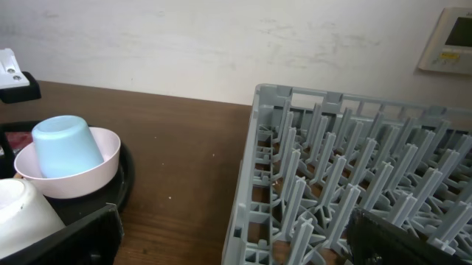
do i go right to grab the light blue cup?
A. Yes
B. No
=> B
I'd like the distance from the camera to the light blue cup.
A. 15.1 centimetres
B. 28.2 centimetres
=> B
What distance is the white bowl seen at (72,186) from the robot's fingertips?
A. 46.8 centimetres
B. 26.5 centimetres
=> B
